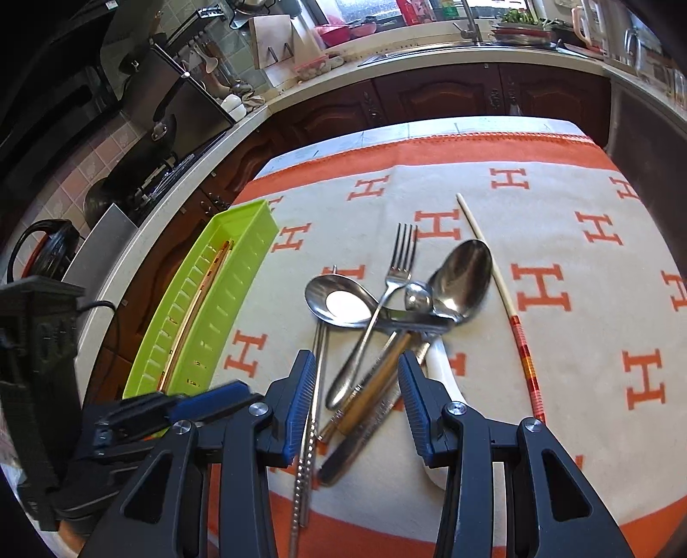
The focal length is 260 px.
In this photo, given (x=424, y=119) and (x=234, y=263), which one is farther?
(x=424, y=119)

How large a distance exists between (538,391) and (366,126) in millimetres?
824

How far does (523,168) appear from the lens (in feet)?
0.81

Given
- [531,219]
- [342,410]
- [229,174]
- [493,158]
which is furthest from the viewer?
[229,174]

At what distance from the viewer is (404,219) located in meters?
0.26

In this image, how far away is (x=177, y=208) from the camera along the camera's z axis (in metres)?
0.45

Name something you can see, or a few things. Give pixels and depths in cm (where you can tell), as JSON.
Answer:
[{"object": "ladle", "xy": [339, 301], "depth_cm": 22.0}, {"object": "orange-and-cream cloth", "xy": [558, 241], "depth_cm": 18.2}, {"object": "sink", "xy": [438, 48]}]

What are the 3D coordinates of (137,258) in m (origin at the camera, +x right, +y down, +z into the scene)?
(-0.415, -0.069, 0.369)

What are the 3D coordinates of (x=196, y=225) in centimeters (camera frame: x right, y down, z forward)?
(-37.1, -16.3, 51.9)

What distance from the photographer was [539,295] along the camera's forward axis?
16.7 cm

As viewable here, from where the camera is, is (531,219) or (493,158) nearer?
(531,219)

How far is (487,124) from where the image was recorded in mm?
338

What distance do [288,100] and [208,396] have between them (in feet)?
2.84

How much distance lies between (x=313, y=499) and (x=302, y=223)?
0.30 metres

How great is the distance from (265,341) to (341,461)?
13.3 centimetres

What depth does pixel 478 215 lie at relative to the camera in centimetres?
23.2

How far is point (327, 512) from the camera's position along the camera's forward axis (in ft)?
0.44

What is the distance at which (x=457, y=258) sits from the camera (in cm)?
18.2
